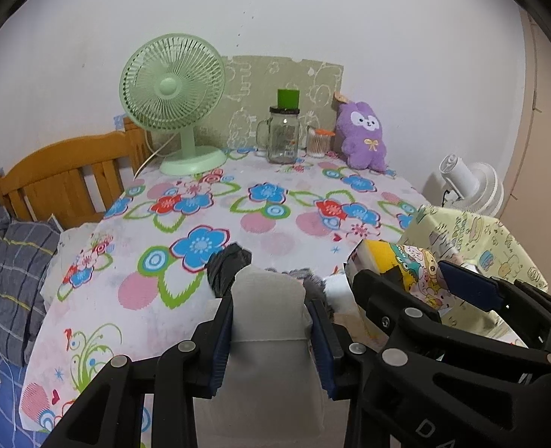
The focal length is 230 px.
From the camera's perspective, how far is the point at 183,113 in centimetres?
38.9

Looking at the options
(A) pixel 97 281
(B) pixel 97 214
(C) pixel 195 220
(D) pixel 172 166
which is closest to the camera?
(A) pixel 97 281

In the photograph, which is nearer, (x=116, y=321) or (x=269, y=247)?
(x=116, y=321)

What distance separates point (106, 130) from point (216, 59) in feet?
1.469

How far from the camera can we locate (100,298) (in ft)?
0.695

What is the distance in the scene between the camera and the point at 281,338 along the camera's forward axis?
0.088 m

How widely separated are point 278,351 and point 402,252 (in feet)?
0.292

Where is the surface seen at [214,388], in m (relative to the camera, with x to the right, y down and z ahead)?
(-0.019, 0.052, 0.059)

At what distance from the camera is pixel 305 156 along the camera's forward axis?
2.051 ft

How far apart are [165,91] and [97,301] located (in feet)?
1.195

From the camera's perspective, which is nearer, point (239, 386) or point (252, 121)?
point (239, 386)

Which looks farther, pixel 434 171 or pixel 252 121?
pixel 434 171

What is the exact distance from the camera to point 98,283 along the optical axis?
0.230m

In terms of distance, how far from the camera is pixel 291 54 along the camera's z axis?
1.689ft

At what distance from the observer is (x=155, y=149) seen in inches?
24.29

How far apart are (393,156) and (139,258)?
809mm

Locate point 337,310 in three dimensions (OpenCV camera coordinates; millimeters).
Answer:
(65, 89, 222)

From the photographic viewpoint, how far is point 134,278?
24.5 cm

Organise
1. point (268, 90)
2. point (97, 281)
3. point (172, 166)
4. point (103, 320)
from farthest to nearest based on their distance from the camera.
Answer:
point (268, 90)
point (172, 166)
point (97, 281)
point (103, 320)

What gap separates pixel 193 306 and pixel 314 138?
519mm

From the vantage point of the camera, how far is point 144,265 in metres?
0.265

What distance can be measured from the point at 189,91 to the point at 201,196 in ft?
0.681

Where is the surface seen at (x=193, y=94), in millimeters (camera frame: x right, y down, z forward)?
(-151, -248, 370)
